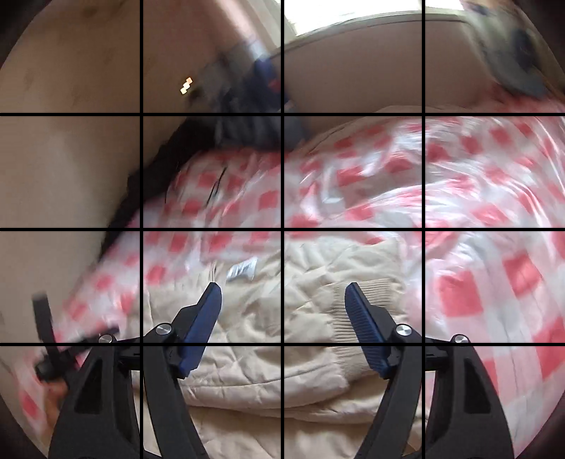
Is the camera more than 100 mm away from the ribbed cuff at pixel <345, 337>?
yes

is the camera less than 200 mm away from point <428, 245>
no

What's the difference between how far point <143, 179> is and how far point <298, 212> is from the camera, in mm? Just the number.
188

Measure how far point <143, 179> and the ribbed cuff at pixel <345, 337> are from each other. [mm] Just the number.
774

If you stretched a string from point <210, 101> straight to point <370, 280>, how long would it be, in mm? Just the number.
847

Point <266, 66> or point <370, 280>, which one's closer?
point <370, 280>

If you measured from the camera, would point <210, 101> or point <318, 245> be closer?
point <318, 245>

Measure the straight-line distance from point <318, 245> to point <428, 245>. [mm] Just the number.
168

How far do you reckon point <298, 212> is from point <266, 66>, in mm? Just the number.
586

